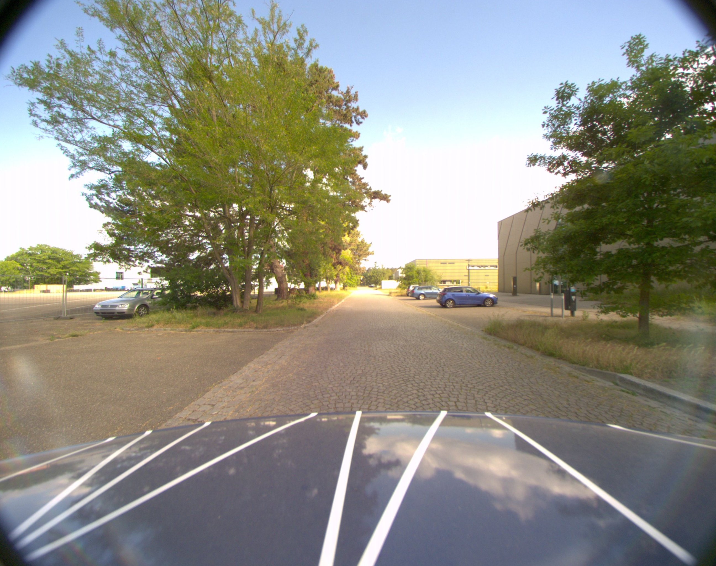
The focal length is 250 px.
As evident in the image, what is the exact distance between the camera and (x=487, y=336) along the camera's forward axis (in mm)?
8175

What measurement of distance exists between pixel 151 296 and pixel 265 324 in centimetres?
763

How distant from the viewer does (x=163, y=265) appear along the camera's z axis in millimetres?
17016

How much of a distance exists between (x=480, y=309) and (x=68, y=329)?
66.8 feet

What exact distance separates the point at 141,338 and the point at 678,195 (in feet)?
47.7

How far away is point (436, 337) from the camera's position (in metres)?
8.13

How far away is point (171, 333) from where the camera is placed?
28.2 feet

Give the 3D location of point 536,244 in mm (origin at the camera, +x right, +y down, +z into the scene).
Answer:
(4644, -1078, 6585)

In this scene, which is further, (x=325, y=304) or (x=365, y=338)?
(x=325, y=304)

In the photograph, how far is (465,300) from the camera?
17000 mm

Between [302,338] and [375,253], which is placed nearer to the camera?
[302,338]

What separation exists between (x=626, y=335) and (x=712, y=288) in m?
3.20

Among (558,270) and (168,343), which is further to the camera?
(168,343)

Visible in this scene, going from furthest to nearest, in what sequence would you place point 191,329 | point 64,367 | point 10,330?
1. point 10,330
2. point 191,329
3. point 64,367

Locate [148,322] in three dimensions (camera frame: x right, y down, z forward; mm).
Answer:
(-8151, 1420, 9700)

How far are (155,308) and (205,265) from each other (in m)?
3.95

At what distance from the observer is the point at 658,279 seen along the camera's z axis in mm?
6723

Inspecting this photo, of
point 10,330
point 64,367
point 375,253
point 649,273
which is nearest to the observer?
point 64,367

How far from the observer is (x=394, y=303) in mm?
22113

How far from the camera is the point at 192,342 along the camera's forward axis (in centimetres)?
776

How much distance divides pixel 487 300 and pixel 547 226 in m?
11.0

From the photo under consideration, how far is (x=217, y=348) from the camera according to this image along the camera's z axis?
6.92 m

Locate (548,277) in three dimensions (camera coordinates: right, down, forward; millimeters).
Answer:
(5451, -245, 7236)
